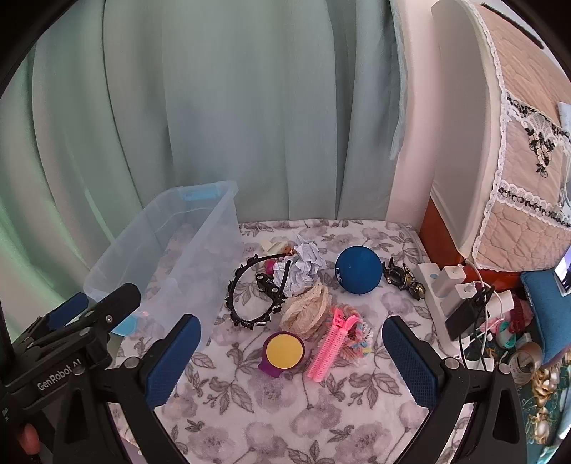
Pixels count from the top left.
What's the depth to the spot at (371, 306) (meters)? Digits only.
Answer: 0.355
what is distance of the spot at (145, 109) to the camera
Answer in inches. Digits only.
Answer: 12.7
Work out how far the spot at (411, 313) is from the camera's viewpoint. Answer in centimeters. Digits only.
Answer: 33.0
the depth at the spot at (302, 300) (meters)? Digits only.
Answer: 0.313
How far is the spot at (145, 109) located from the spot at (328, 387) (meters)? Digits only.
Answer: 0.614
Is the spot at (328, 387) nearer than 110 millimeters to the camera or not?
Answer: No
